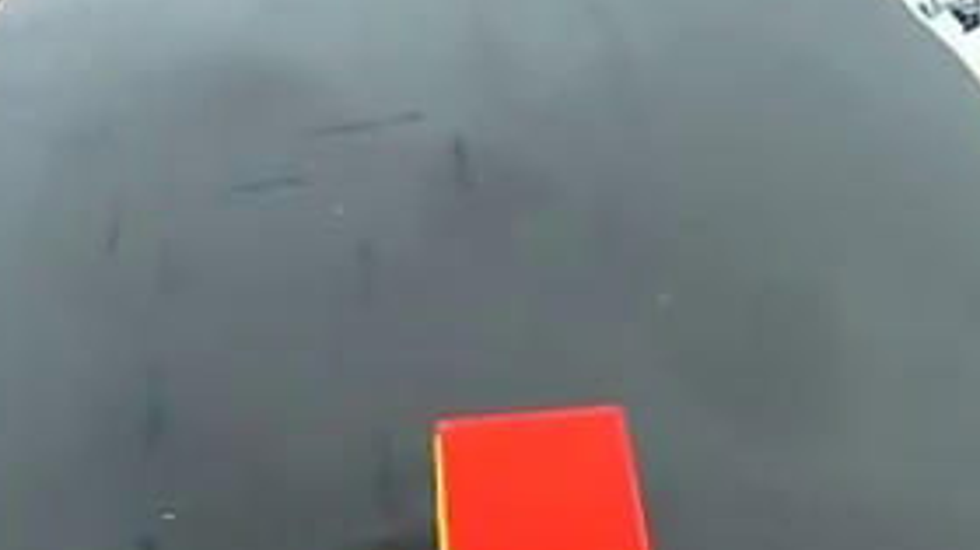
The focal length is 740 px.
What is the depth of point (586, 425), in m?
0.120
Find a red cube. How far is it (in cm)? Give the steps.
Position in the image: (544, 530)
Edges: (437, 521), (643, 504)
Apparent size = √((643 - 437)² + (521 - 504)²) = 207 px
Actual size ≈ 3.2 cm
Distance from the camera = focal length × actual size / apparent size = 740 × 3.2 / 207 = 11.4 cm
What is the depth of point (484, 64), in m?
0.369
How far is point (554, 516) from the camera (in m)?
0.111
